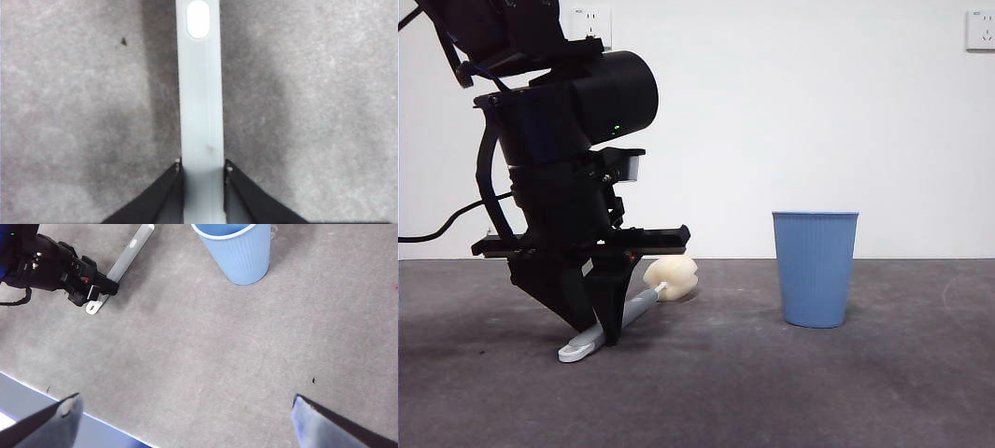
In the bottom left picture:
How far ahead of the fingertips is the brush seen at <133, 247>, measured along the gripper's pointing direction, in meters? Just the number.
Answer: 0.353
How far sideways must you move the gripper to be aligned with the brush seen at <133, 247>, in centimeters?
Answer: left: 8.1
